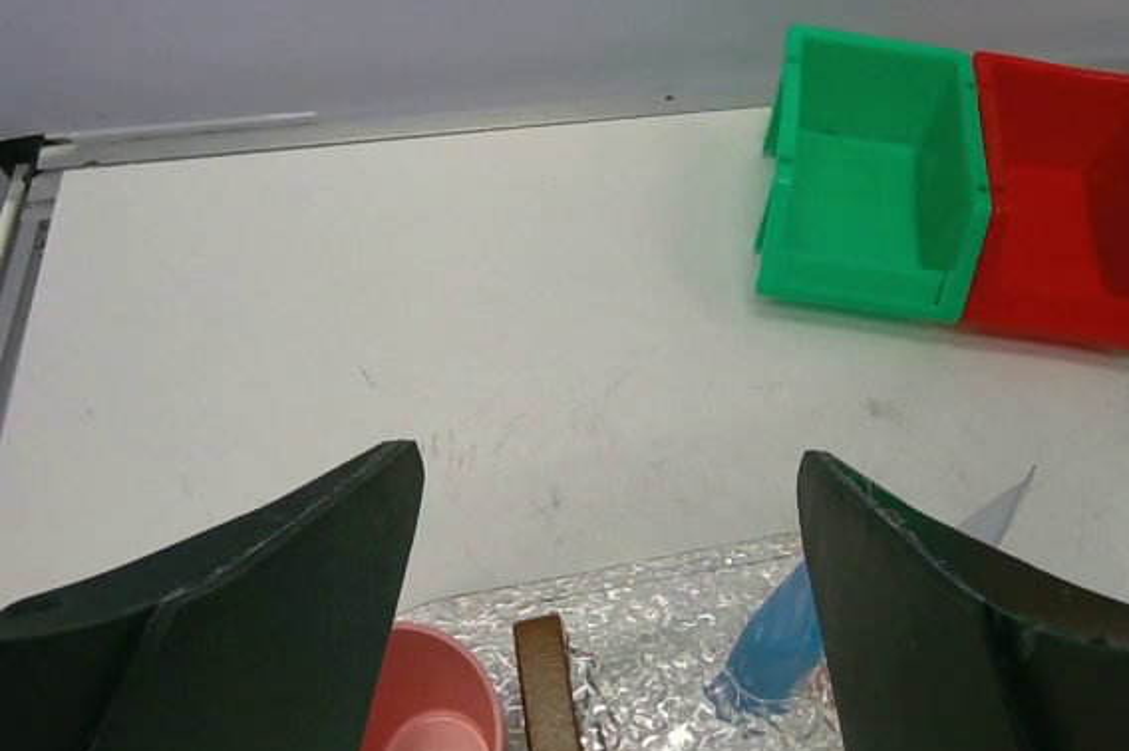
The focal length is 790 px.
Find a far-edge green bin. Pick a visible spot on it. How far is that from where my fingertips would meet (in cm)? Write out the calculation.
Where the fingertips would meet: pixel (605, 464), depth: about 14.9 cm
Far-edge green bin: pixel (877, 215), depth: about 52.4 cm
Ahead = object depth - fingertip depth = 52.4 - 14.9 = 37.5 cm
Right of the fingertips: about 17.0 cm
Down from the fingertips: about -12.4 cm
Total distance = sqrt(ahead^2 + right^2 + down^2) = sqrt(37.5^2 + 17.0^2 + (-12.4)^2) = 43.0 cm
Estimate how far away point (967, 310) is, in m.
0.451
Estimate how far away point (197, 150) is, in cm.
53.9
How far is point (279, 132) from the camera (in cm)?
55.1
